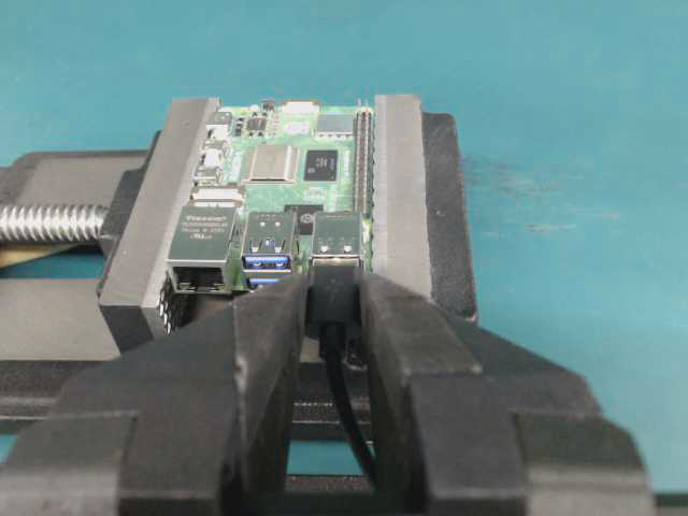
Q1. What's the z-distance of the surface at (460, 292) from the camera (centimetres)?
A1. 19.5 cm

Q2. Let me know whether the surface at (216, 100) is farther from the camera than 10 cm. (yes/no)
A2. yes

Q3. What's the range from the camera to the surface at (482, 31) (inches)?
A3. 15.7 in

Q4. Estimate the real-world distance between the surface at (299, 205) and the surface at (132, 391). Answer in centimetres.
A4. 13.9 cm

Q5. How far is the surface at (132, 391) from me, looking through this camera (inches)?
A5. 3.2 in

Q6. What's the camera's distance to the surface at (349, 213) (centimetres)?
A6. 19.1 cm

